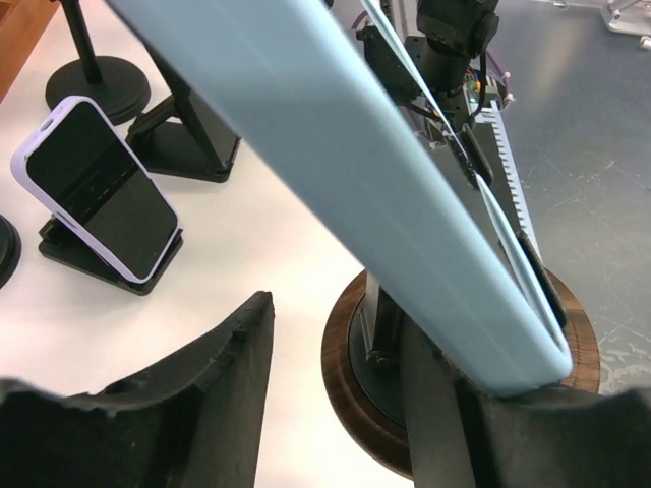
Question: Jaw opening for the phone located at <79, 170>?
Answer: 7.5 cm

Question: camera to the phone located at <79, 170> distance pls
Answer: 30.2 cm

